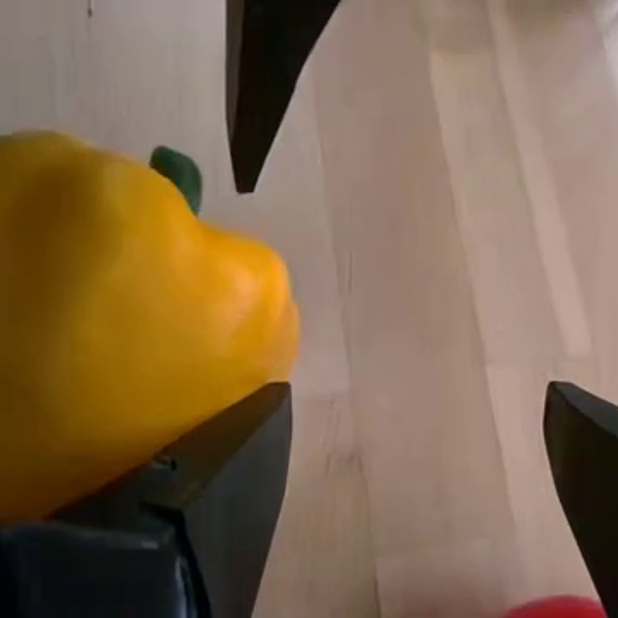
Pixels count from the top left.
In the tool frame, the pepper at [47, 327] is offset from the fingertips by 6 centimeters left, 3 centimeters up and 2 centimeters back.
